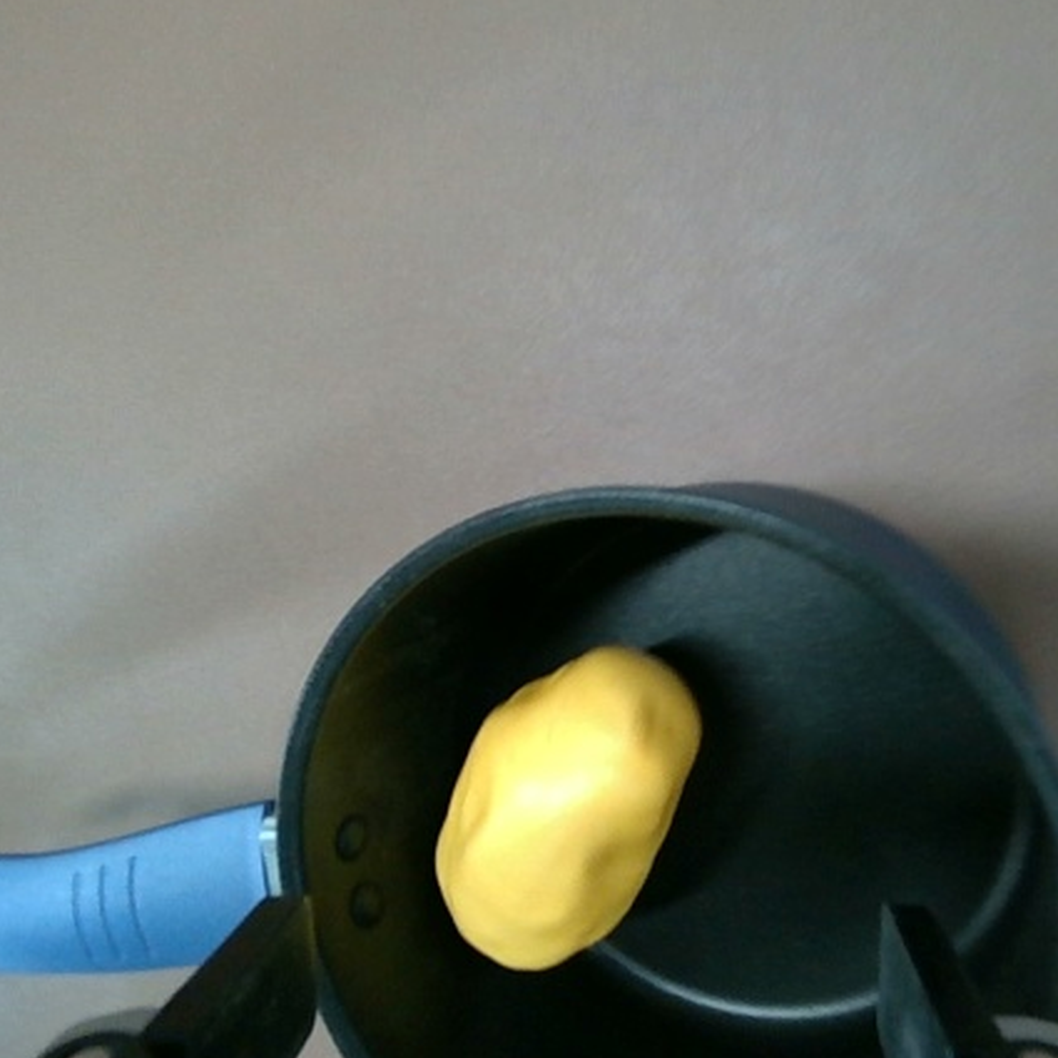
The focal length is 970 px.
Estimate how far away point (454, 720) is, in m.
0.243
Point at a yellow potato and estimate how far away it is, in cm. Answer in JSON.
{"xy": [576, 767], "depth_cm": 20.3}
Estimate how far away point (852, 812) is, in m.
0.242
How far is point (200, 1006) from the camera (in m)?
0.117
